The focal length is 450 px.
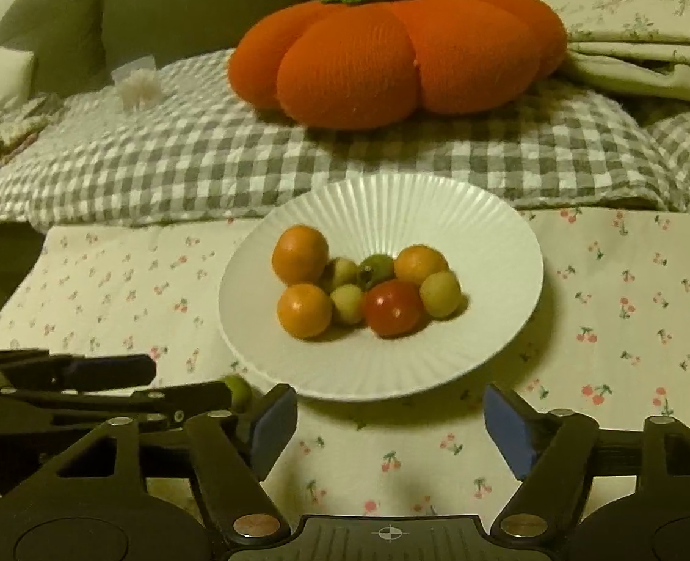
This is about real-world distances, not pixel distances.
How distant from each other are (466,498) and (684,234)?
261 millimetres

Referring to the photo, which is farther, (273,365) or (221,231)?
(221,231)

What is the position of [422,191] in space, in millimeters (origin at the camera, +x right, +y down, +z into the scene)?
(59, -69, 347)

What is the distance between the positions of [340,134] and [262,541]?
393mm

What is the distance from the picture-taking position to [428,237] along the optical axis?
33.2 centimetres

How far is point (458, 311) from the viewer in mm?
275

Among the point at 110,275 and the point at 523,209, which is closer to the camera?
the point at 523,209

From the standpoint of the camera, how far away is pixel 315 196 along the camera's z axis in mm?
362

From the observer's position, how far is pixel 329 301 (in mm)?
276

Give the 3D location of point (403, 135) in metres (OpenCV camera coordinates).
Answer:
(0.051, -0.131, 0.396)

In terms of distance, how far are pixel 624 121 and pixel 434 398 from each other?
35.0 centimetres

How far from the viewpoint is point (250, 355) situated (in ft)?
0.823

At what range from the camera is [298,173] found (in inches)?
15.84

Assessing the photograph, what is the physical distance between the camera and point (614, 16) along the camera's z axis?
0.410 meters

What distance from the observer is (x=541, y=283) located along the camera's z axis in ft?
0.802

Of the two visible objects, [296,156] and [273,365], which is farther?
[296,156]

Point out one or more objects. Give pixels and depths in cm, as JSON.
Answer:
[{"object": "big orange pumpkin cushion", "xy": [397, 50], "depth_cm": 33.7}, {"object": "white ribbed plate", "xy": [452, 227], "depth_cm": 32.4}]

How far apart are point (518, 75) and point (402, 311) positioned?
23.2 centimetres
